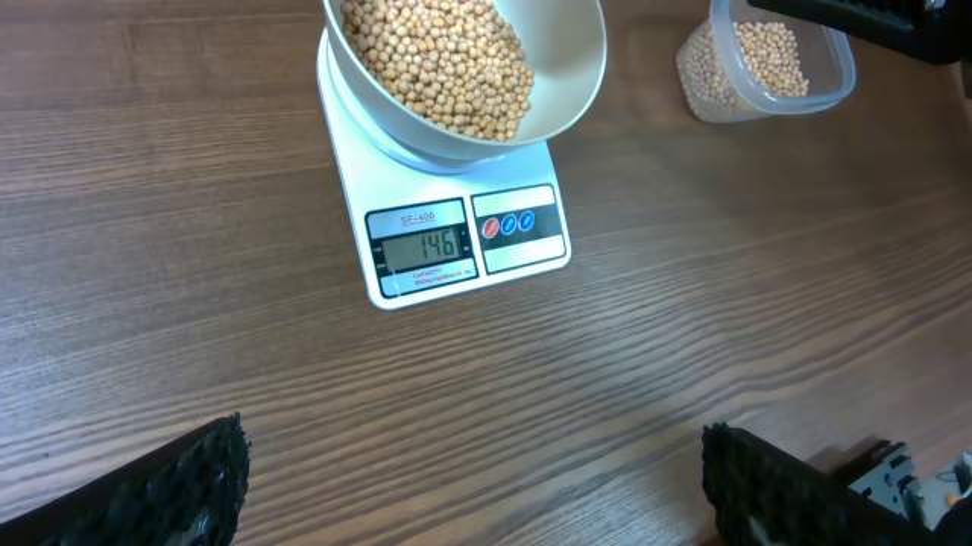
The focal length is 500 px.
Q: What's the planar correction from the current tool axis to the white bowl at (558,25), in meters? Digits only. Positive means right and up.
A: [0.046, 0.077]
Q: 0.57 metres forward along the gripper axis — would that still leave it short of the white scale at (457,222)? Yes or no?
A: no
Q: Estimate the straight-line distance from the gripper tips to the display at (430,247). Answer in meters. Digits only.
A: 0.232
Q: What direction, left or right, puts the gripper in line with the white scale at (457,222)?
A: left
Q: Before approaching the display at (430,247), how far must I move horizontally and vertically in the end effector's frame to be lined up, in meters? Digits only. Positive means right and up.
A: [-0.037, -0.053]
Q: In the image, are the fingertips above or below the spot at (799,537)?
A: above
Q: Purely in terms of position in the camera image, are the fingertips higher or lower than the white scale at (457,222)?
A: lower
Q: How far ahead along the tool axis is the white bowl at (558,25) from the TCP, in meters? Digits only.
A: 0.290
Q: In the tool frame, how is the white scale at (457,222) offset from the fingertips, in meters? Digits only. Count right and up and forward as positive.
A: [-0.020, -0.041, 0.238]
